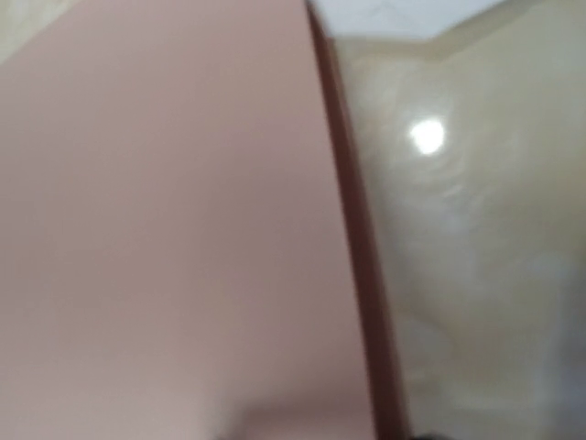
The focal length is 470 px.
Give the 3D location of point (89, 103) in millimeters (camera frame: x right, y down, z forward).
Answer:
(-67, -39, 147)

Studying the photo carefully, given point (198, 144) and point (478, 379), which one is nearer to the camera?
point (478, 379)

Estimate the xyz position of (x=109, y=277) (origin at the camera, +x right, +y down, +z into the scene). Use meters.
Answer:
(-0.055, 0.017, 0.137)

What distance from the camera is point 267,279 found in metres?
0.111

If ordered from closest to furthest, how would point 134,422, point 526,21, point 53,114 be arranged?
point 526,21
point 134,422
point 53,114

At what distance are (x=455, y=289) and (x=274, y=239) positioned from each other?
0.043 m

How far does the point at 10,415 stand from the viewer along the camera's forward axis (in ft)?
0.511

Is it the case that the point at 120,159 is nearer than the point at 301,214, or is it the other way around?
the point at 301,214

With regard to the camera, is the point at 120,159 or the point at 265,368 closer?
the point at 265,368

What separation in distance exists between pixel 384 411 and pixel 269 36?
0.093 meters

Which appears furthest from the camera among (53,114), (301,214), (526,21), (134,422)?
(53,114)

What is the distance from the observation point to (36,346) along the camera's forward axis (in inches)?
6.02

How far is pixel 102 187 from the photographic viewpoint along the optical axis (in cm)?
14.0

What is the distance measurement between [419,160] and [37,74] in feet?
0.485

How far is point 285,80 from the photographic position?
11.1cm

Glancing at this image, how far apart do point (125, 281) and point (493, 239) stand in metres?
0.101

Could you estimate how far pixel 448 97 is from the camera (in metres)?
0.093

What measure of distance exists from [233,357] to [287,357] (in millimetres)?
16

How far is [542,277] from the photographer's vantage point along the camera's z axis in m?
0.084

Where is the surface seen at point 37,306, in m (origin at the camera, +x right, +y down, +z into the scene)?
(-0.090, 0.031, 0.154)

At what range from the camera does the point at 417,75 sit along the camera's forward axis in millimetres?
96

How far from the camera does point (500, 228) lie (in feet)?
0.290

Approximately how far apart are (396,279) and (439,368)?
0.021 meters
